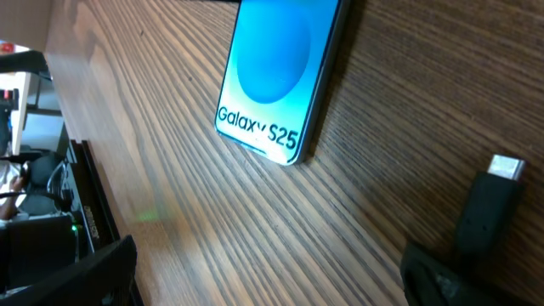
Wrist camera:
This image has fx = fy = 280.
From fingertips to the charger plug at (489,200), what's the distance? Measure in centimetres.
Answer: 7.1 cm
